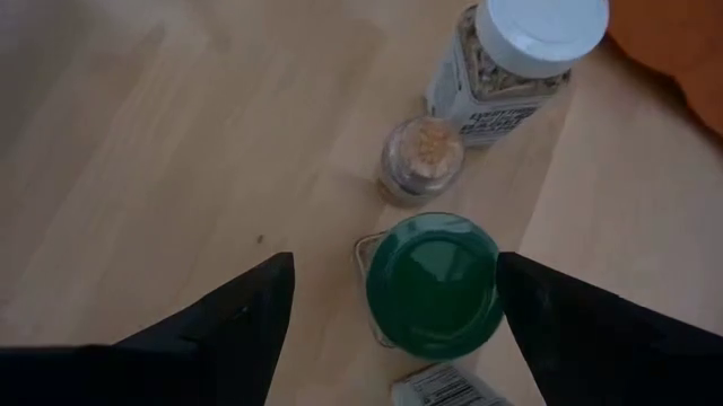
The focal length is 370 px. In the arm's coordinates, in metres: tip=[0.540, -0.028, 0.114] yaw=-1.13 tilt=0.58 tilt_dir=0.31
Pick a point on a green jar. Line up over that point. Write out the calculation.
Green jar: pixel (435, 308)
Going straight down, the gripper lands at: (397, 270)
Offset right in the image: about 0.011 m
Offset up in the image: about -0.010 m
Image right, in the arm's axes = (cos(yaw), sin(yaw)) = (cos(-1.13), sin(-1.13)) = (0.427, -0.904)
Image up, in the arm's axes = (-sin(yaw), cos(yaw)) = (0.904, 0.427)
Move = offset right * image right + offset up * image up = 0.011 * (0.427, -0.904) + (-0.010) * (0.904, 0.427) = (-0.004, -0.014) m
Target = tip + move = (0.540, -0.028) + (-0.004, -0.014) = (0.536, -0.042) m
Length of the move = sqrt((-0.004)^2 + (-0.014)^2) = 0.015 m
Already lined up (within 0.02 m)? 0.015 < 0.02, so yes
